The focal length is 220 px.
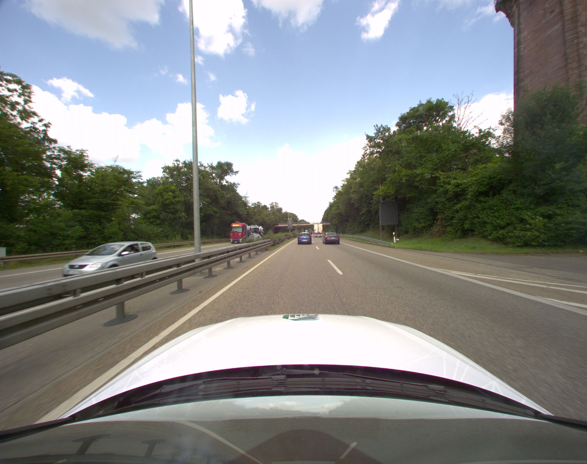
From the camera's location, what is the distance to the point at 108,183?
75.9 feet

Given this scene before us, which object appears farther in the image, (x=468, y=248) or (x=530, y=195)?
(x=468, y=248)

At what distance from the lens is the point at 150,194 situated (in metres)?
32.2

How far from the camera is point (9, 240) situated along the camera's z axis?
16471 mm

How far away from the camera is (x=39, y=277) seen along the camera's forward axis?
34.9 feet

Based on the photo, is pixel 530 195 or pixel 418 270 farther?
pixel 530 195

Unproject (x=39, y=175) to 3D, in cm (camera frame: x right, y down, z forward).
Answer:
(-2267, -474, 1929)

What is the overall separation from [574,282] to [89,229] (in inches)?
1242

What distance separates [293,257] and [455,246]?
35.7 ft

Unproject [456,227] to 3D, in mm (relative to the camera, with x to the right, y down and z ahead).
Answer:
(11901, -217, 16466)

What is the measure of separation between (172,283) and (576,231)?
52.9 ft

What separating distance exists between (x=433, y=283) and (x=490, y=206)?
34.6 feet

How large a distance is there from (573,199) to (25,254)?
33322mm

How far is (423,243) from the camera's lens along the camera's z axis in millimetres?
18528

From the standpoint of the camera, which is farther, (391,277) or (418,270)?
(418,270)

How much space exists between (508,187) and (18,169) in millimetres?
33894

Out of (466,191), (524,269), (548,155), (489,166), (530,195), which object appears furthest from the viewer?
(466,191)

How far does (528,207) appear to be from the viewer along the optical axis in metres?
11.2

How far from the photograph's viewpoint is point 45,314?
265 cm

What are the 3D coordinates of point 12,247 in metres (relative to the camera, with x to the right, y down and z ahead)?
(-20.71, 1.18, 15.93)

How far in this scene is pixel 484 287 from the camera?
5.92 meters

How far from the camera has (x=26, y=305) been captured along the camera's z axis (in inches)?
105

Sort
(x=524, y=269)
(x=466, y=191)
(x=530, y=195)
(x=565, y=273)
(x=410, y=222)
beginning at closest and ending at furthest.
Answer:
(x=565, y=273), (x=524, y=269), (x=530, y=195), (x=466, y=191), (x=410, y=222)
